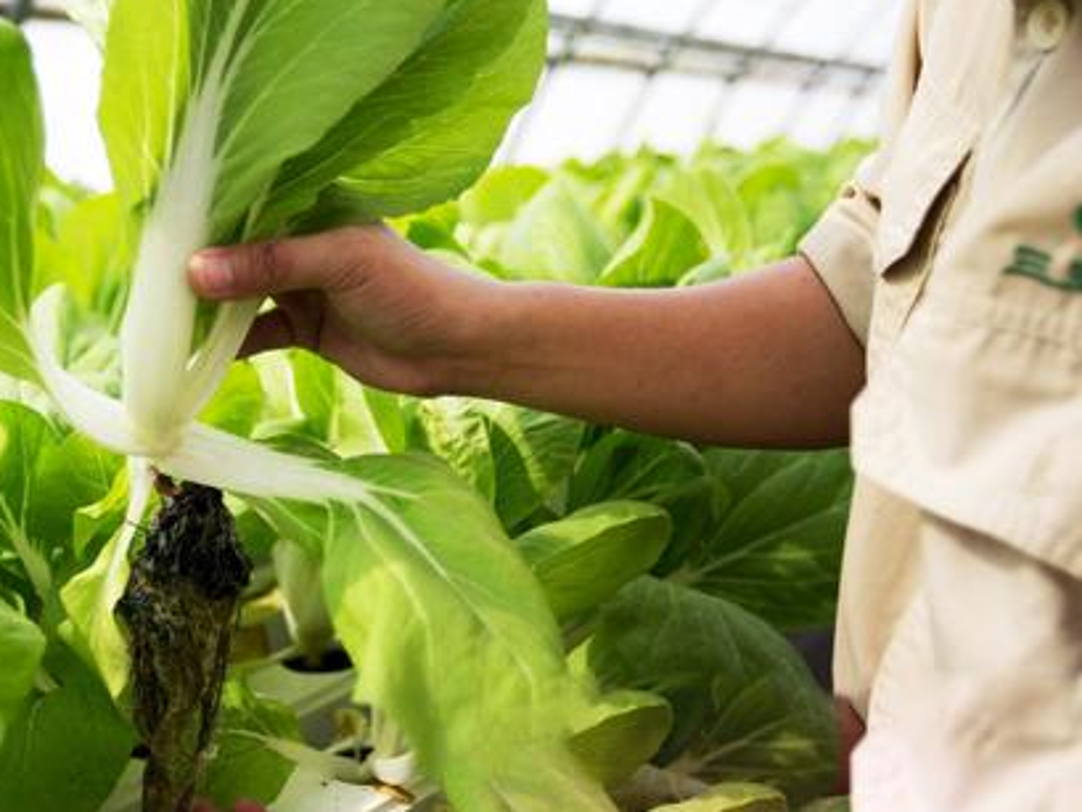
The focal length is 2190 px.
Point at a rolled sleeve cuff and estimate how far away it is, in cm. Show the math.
Location: (845, 255)
Edges: (845, 191), (858, 339)
Size in the image = √((858 − 845)² + (339 − 191)²) = 149 px
Real size ≈ 7.3 cm
Depth = focal length × real size ÷ size in the image = 2190 × 7.3 ÷ 149 = 107.3 cm
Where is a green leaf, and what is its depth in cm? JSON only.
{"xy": [485, 707], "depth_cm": 82.9}
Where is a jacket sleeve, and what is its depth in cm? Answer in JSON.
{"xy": [863, 189], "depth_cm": 108.6}
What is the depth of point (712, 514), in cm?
126.8
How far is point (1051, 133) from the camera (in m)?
0.832
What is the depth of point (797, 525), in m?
1.265
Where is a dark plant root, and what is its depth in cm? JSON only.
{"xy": [178, 657], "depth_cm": 91.6}
